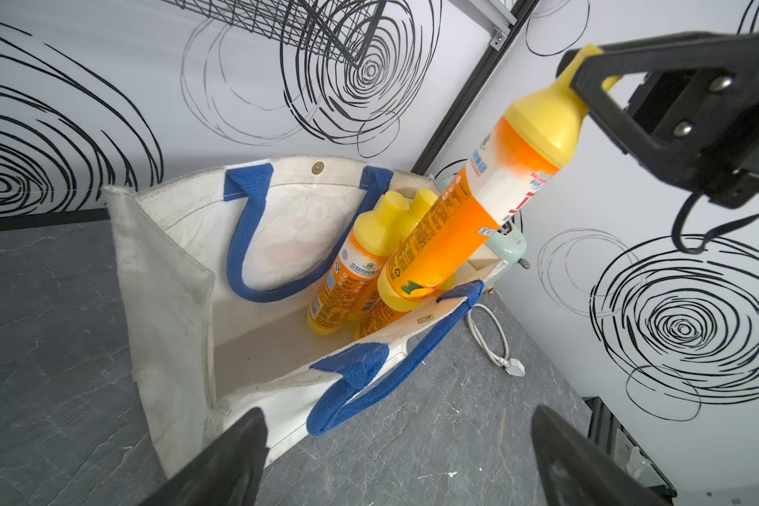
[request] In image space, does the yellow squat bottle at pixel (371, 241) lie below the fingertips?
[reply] no
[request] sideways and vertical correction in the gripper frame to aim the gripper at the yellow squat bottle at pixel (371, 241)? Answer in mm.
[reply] left 28 mm / down 34 mm
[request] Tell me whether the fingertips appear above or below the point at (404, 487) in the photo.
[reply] above
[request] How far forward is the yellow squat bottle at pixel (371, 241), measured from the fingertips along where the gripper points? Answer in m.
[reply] 0.211 m
